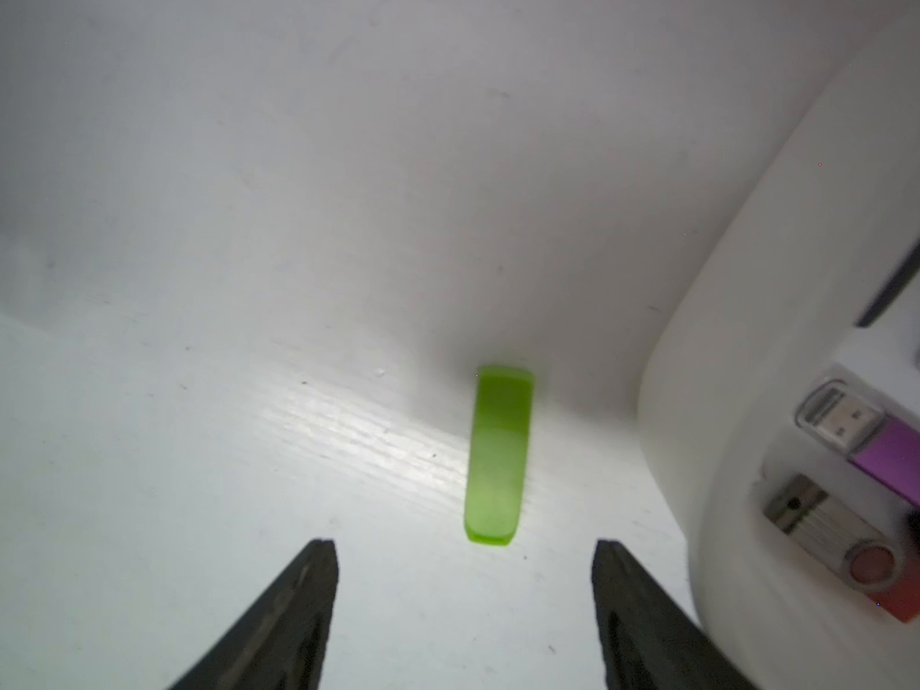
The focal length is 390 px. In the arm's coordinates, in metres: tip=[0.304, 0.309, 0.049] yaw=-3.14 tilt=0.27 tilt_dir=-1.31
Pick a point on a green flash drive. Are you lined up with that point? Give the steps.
Green flash drive: at (502, 408)
Where the gripper would land: (461, 486)
Error right in the picture ≈ 0.013 m
Error up in the picture ≈ 0.025 m
Picture right, in the arm's axes = (cos(yaw), sin(yaw)) = (cos(-3.14), sin(-3.14)) = (-1.000, -0.002)
Picture up, in the arm's axes = (-sin(yaw), cos(yaw)) = (0.002, -1.000)
Move = error right × picture right + error up × picture up = 0.013 × (-1.000, -0.002) + 0.025 × (0.002, -1.000) = (-0.013, -0.025) m
Target = tip + move = (0.304, 0.309) + (-0.013, -0.025) = (0.291, 0.284) m
Distance to move = √((-0.013)² + (-0.025)²) = 0.028 m
Lined up (within 0.02 m)? 0.028 ≥ 0.02, so no
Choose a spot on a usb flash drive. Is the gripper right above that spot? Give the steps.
Usb flash drive: at (884, 447)
Where the gripper would land: (461, 486)
Error right in the picture ≈ 0.127 m
Error up in the picture ≈ 0.018 m
Picture right, in the arm's axes = (cos(yaw), sin(yaw)) = (cos(-3.14), sin(-3.14)) = (-1.000, -0.002)
Picture up, in the arm's axes = (-sin(yaw), cos(yaw)) = (0.002, -1.000)
Move = error right × picture right + error up × picture up = 0.127 × (-1.000, -0.002) + 0.018 × (0.002, -1.000) = (-0.127, -0.018) m
Target = tip + move = (0.304, 0.309) + (-0.127, -0.018) = (0.177, 0.291) m
Distance to move = √((-0.127)² + (-0.018)²) = 0.128 m
Lined up (within 0.02 m)? 0.128 ≥ 0.02, so no
